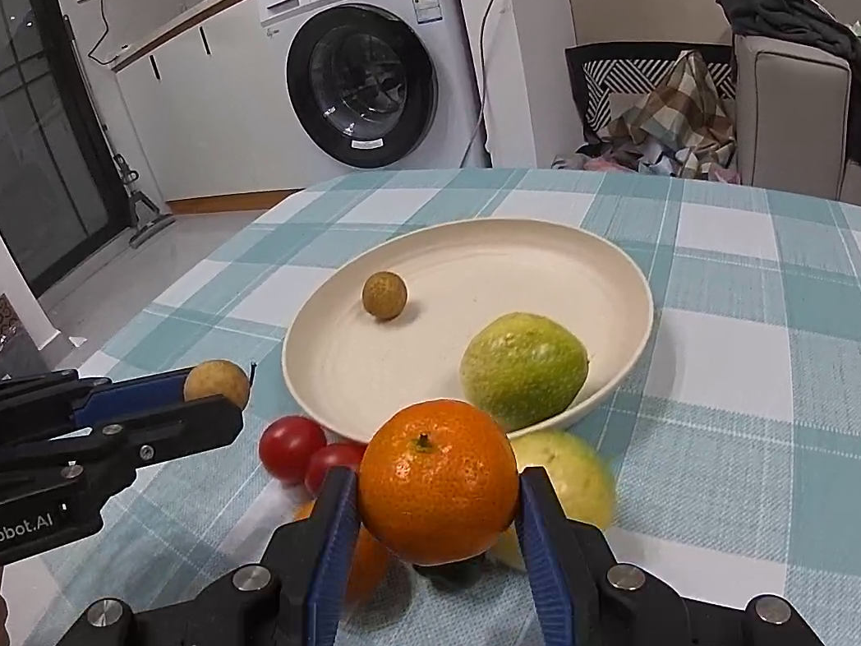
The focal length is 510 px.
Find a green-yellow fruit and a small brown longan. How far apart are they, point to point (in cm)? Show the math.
Green-yellow fruit: pixel (523, 362), depth ≈ 18.9 cm
Small brown longan: pixel (385, 293), depth ≈ 29.0 cm
Difference in the image plane ≈ 7.4 cm
Depth difference = 29.0 - 18.9 = 10.1 cm
Total distance = sqrt(difference in the image plane^2 + depth difference^2) = sqrt(7.4^2 + 10.1^2) = 12.5 cm
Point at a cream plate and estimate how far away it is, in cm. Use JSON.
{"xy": [586, 251], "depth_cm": 29.2}
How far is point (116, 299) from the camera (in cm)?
164.4
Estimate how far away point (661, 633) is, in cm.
6.4
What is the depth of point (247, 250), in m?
0.46
